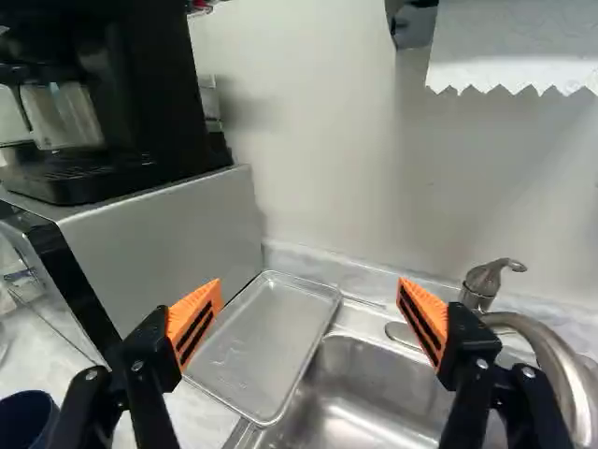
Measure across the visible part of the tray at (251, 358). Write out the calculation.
Actual size ~ 30.8 cm
Edge pixels: (228, 405), (292, 277)
Size in the image = sqrt((292 - 228)**2 + (405 - 277)**2) = 143 px
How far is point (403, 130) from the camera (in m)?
0.410
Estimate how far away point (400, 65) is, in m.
0.371
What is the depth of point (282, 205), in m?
0.590
